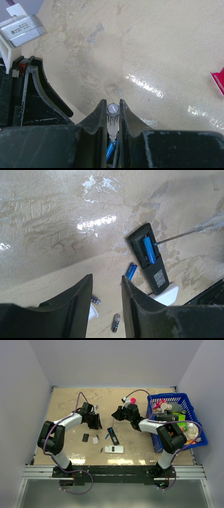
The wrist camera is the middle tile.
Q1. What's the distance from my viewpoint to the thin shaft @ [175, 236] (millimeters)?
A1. 239 mm

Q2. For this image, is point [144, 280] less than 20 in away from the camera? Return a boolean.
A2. True

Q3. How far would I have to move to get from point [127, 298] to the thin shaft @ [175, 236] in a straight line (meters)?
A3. 0.191 m

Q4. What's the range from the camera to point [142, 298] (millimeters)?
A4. 85 mm

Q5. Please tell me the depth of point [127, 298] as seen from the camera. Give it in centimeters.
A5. 8.6 cm

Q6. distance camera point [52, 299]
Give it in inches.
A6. 3.2 in

